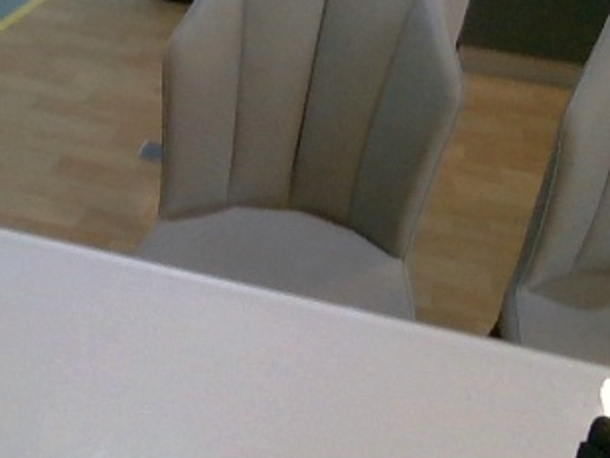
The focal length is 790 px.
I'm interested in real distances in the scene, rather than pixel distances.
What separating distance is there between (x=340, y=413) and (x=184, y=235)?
2.471ft

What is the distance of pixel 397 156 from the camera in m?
1.329

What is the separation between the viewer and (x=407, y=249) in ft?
4.550

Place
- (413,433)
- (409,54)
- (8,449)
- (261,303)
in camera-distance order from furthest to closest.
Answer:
(409,54)
(261,303)
(413,433)
(8,449)

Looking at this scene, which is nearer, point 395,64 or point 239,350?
point 239,350

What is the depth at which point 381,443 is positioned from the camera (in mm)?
640

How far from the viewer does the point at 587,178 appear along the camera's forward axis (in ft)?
4.267

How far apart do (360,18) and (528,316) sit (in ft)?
1.803

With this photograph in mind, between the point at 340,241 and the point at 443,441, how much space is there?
0.769 meters

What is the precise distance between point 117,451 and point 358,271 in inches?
31.42

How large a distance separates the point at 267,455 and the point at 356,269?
0.752 meters

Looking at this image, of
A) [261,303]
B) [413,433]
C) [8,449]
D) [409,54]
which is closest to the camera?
[8,449]

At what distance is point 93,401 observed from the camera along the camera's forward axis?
2.028 ft

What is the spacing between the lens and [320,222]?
1.456m

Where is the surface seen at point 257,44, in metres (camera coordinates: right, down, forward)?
(-0.083, -0.309, 1.343)

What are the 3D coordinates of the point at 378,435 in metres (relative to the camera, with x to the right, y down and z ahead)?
(0.058, 0.167, 0.646)

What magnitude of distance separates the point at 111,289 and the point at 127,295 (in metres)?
0.018

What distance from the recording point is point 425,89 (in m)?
1.274

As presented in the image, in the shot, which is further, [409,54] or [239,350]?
[409,54]

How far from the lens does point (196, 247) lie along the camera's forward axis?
133.5cm

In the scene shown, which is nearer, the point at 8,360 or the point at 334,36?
the point at 8,360

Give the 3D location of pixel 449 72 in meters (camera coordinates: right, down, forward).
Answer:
(0.211, -0.235, 1.248)

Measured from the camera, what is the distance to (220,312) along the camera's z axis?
0.737 m
